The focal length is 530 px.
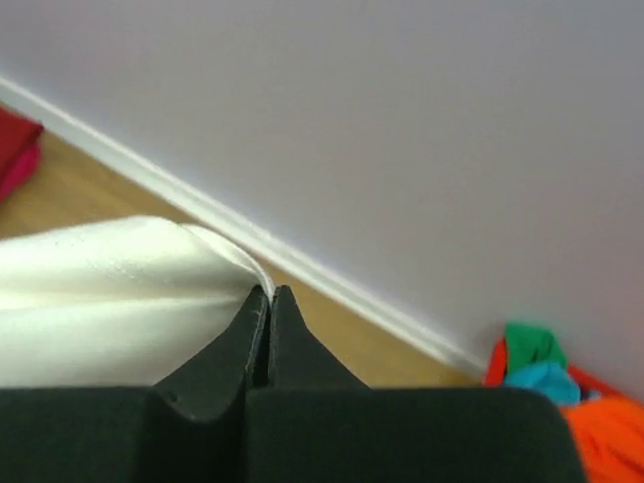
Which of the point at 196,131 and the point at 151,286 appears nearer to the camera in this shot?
the point at 151,286

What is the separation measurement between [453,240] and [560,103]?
6.88 inches

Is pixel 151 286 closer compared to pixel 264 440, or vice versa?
pixel 264 440

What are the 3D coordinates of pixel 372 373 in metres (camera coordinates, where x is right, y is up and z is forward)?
(0.054, -0.143, 0.574)

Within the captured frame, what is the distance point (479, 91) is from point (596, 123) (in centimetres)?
7.9

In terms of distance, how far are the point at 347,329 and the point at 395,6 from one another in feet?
1.16

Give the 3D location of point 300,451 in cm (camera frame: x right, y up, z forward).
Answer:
(-0.1, -1.2, 3.1)

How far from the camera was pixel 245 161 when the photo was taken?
1.844 ft

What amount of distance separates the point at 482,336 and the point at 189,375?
54.6 centimetres

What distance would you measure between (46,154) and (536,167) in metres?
0.55

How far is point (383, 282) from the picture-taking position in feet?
1.98

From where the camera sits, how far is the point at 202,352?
0.10m

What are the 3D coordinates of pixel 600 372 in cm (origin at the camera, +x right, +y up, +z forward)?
(27.7, -13.1, 53.9)

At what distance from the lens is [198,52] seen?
47.8cm

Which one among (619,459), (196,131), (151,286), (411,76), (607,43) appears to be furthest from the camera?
(196,131)

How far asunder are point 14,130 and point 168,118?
17.6 cm

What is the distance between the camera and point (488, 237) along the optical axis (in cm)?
47.7

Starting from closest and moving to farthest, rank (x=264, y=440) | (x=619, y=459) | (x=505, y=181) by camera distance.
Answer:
(x=264, y=440) → (x=505, y=181) → (x=619, y=459)

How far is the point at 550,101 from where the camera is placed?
1.176ft

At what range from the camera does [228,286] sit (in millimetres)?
167

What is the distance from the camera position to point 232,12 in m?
0.43

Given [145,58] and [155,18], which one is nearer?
[155,18]

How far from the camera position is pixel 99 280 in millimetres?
171
